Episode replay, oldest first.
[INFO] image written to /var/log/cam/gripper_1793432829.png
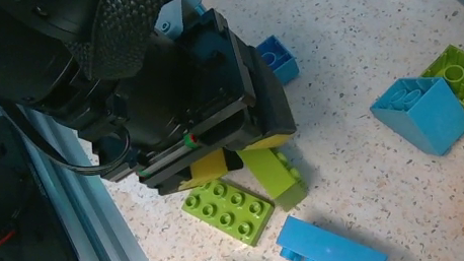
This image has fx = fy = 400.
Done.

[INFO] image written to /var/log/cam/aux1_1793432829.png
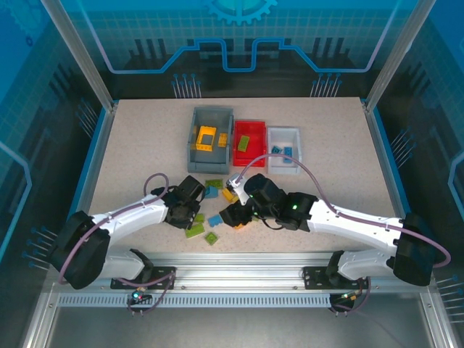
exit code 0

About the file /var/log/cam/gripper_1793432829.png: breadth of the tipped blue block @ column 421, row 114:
43 mm
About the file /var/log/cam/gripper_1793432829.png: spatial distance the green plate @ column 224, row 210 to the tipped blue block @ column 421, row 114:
146 mm
